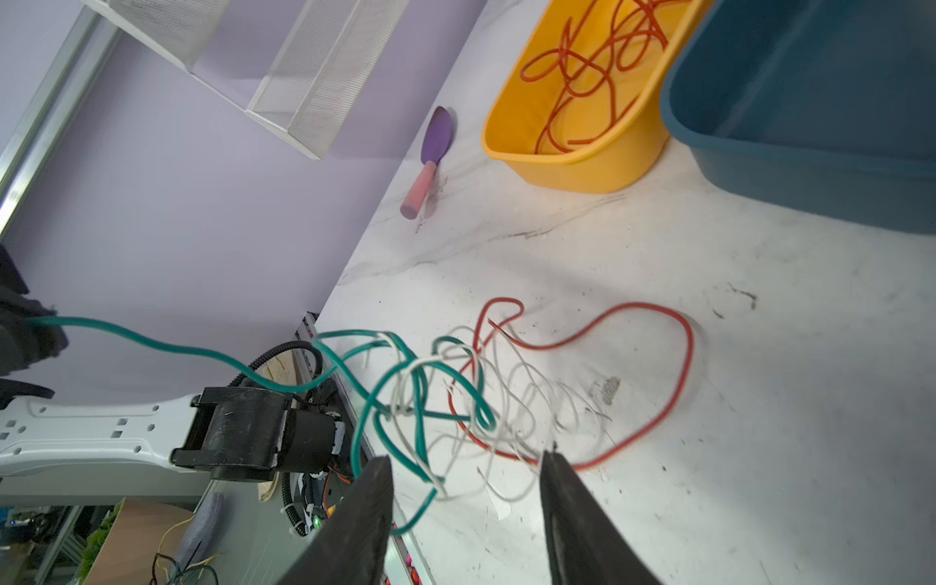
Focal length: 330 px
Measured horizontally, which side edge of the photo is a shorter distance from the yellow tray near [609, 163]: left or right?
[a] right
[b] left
a

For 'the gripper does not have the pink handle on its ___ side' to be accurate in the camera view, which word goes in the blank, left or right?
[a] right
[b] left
a

